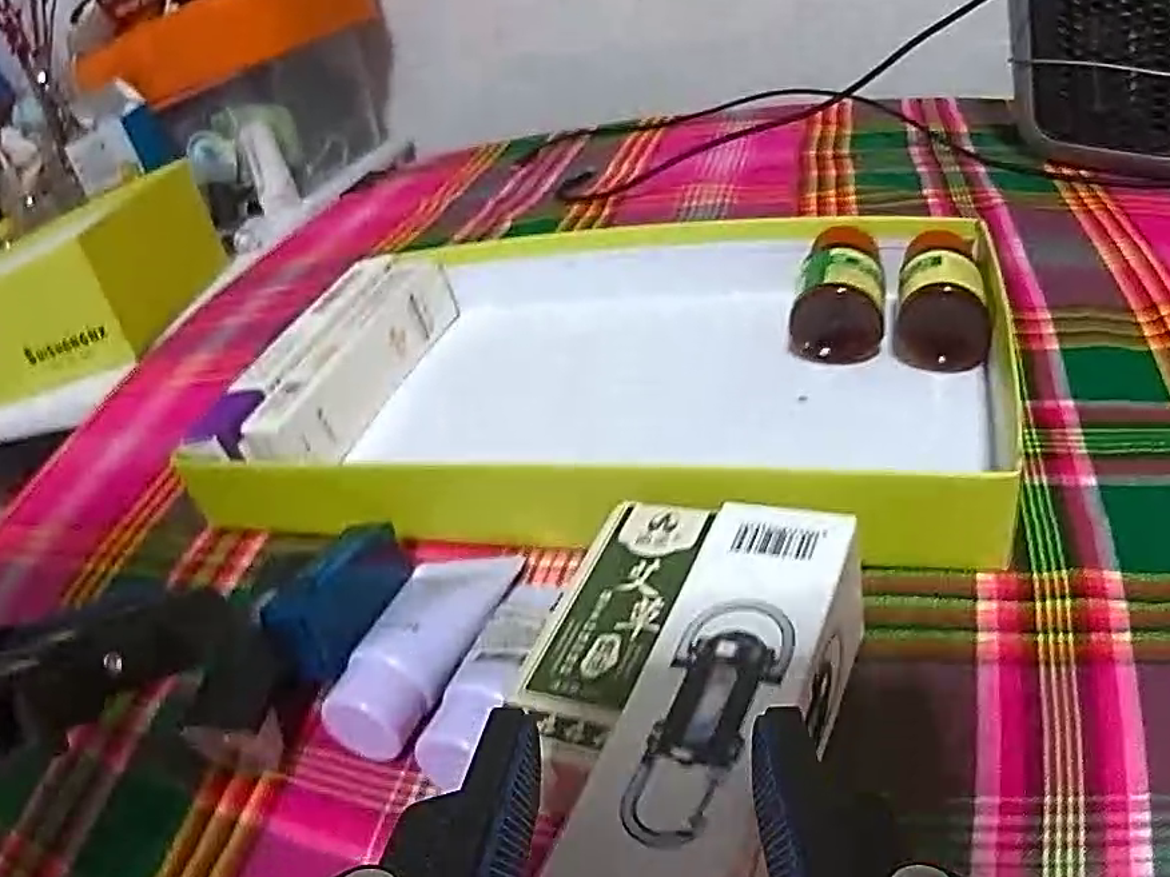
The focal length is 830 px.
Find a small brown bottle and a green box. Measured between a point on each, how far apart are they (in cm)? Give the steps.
Small brown bottle: pixel (834, 325), depth ≈ 26.7 cm
Green box: pixel (62, 307), depth ≈ 43.8 cm
Offset across the image ≈ 46.6 cm
Depth offset = 43.8 - 26.7 = 17.1 cm
Total distance = √(offset across the image² + depth offset²) = √(46.6² + 17.1²) = 49.6 cm
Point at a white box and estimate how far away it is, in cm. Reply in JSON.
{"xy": [729, 614], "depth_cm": 15.6}
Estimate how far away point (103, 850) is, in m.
0.186
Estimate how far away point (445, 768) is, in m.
0.172
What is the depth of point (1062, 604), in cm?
18.9
